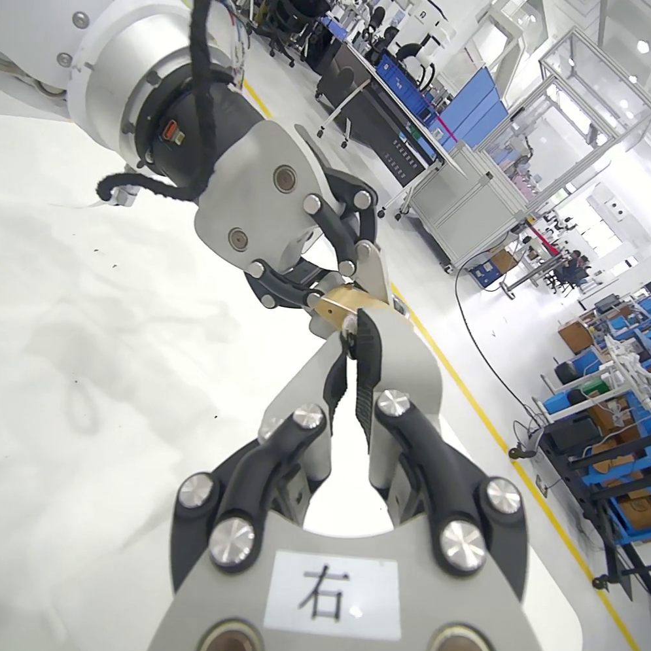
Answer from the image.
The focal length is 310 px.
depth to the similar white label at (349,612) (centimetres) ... 5.3
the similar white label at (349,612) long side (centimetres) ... 2.4
